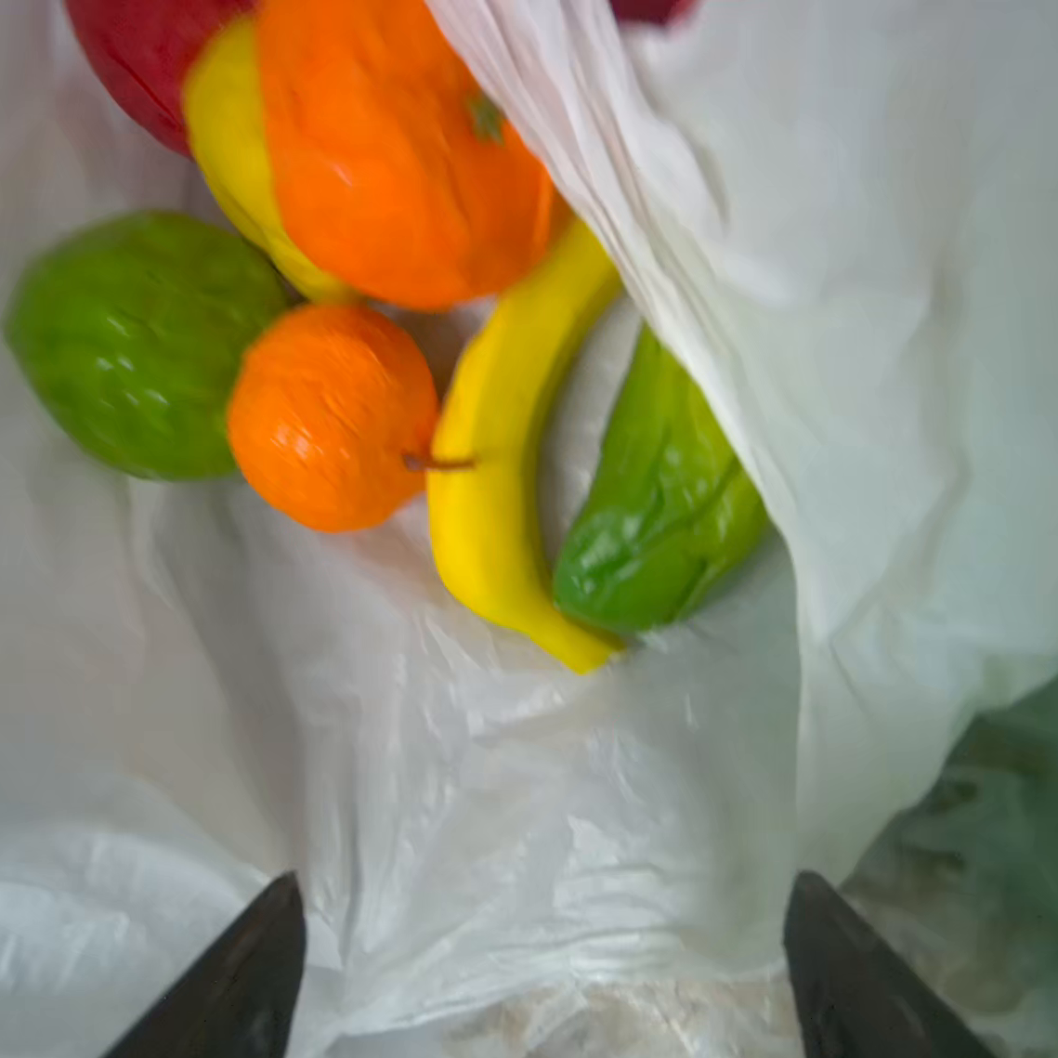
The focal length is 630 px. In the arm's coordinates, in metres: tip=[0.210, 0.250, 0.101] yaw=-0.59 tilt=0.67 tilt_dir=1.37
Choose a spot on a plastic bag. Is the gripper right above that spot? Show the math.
Plastic bag: pixel (440, 772)
Going straight down, the gripper lands at: (624, 797)
Gap right in the picture: about -0.054 m
Gap up in the picture: about 0.003 m
Picture right, in the arm's axes = (cos(yaw), sin(yaw)) = (cos(-0.59), sin(-0.59)) = (0.831, -0.556)
Picture up, in the arm's axes = (-sin(yaw), cos(yaw)) = (0.556, 0.831)
Move = gap right * picture right + gap up * picture up = -0.054 * (0.831, -0.556) + 0.003 * (0.556, 0.831) = (-0.043, 0.033) m
Target = tip + move = (0.210, 0.250) + (-0.043, 0.033) = (0.167, 0.283) m
Length of the move = sqrt((-0.043)^2 + 0.033^2) = 0.054 m
Lined up (within 0.02 m)? 0.054 >= 0.02, so no
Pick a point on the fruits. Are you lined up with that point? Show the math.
Fruits: pixel (333, 419)
Going straight down, the gripper lands at: (624, 797)
Gap right in the picture: about -0.062 m
Gap up in the picture: about 0.089 m
Picture right, in the arm's axes = (cos(yaw), sin(yaw)) = (cos(-0.59), sin(-0.59)) = (0.831, -0.556)
Picture up, in the arm's axes = (-sin(yaw), cos(yaw)) = (0.556, 0.831)
Move = gap right * picture right + gap up * picture up = -0.062 * (0.831, -0.556) + 0.089 * (0.556, 0.831) = (-0.002, 0.108) m
Target = tip + move = (0.210, 0.250) + (-0.002, 0.108) = (0.208, 0.358) m
Length of the move = sqrt((-0.002)^2 + 0.108^2) = 0.108 m
Lined up (within 0.02 m)? 0.108 >= 0.02, so no
